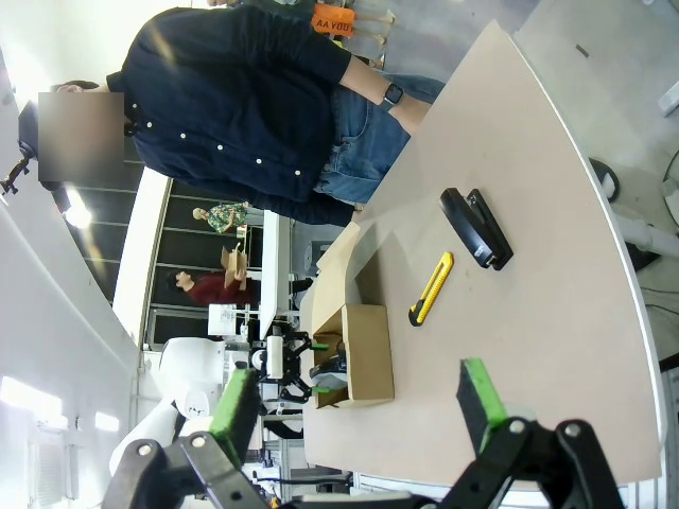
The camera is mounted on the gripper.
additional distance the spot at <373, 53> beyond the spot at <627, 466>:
2906 mm
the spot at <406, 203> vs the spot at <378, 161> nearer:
the spot at <406, 203>
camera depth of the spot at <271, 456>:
2473 mm
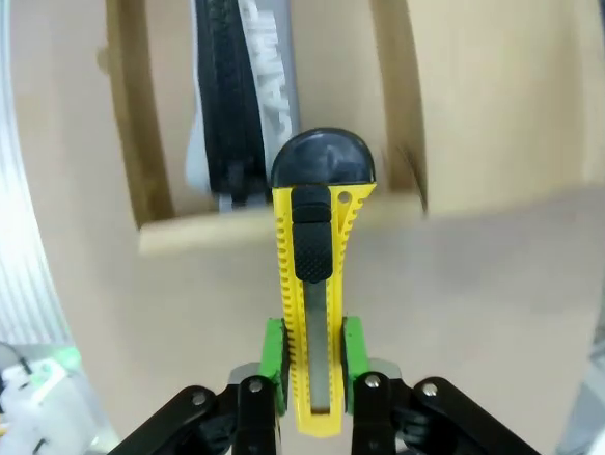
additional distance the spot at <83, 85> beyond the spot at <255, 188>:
56 mm
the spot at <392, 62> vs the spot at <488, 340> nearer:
the spot at <392, 62>
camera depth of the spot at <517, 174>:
223 mm
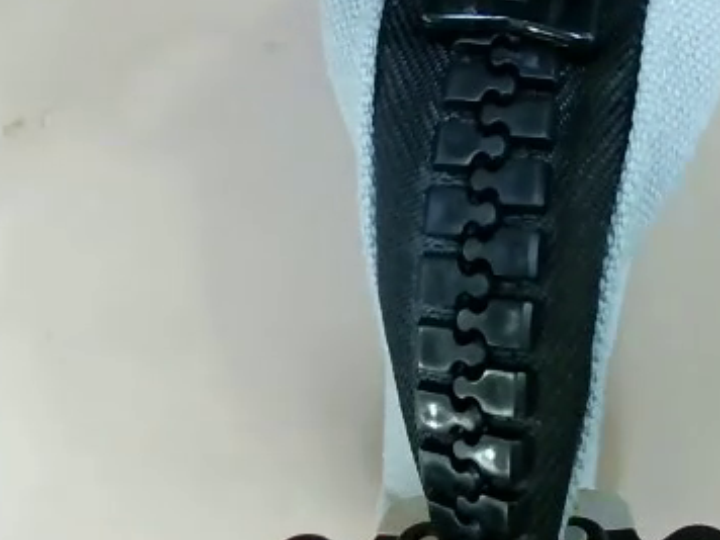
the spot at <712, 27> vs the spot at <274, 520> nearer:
the spot at <712, 27>
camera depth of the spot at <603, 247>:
82 mm
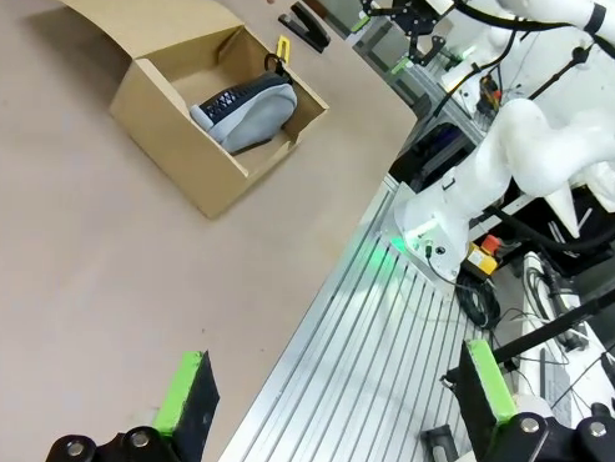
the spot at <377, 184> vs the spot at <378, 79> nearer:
the spot at <377, 184>
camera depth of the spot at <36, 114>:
426 mm
